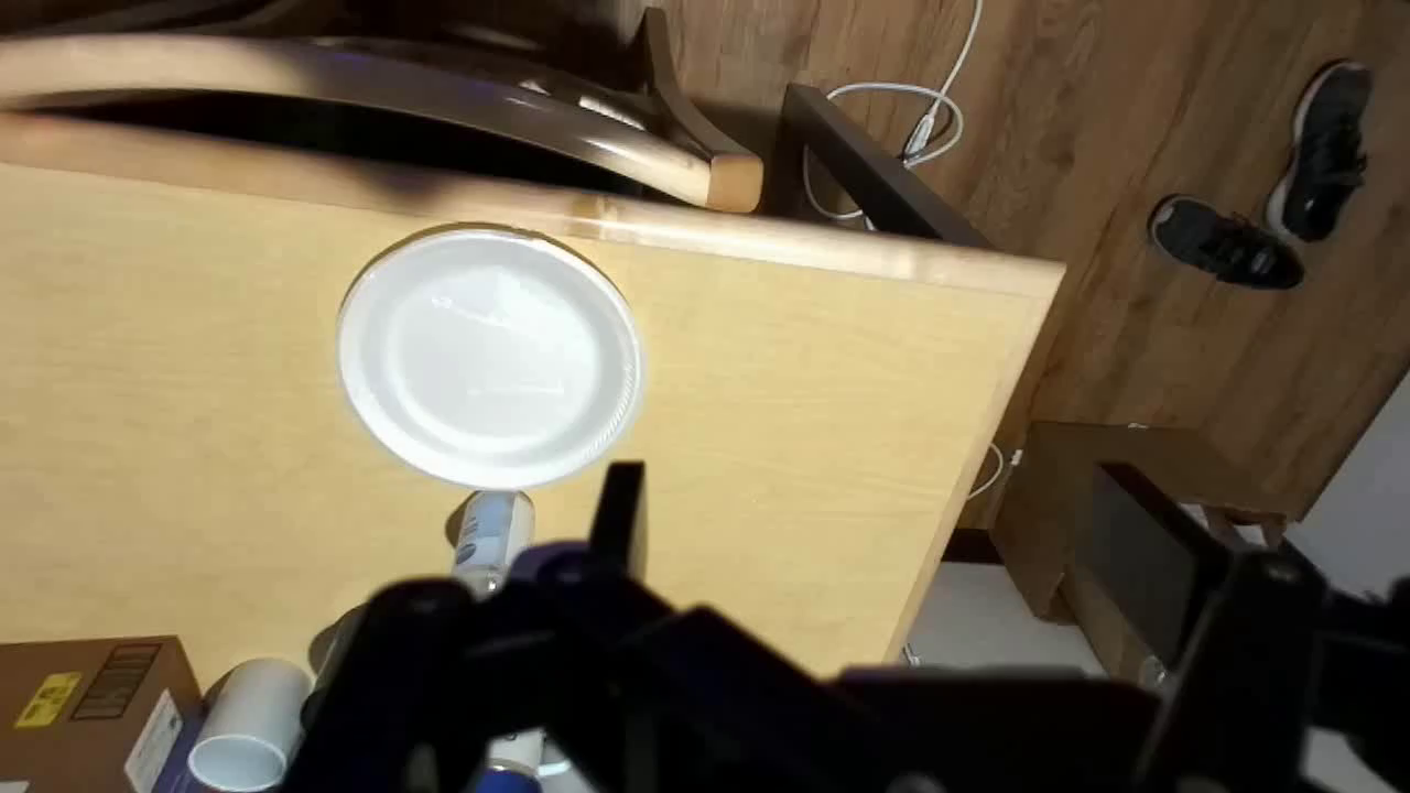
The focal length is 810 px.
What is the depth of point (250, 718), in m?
0.697
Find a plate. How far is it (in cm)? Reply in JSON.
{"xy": [489, 355], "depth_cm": 60.7}
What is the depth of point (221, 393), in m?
0.598
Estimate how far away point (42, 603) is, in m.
0.679
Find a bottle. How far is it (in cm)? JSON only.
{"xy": [492, 532], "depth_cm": 62.6}
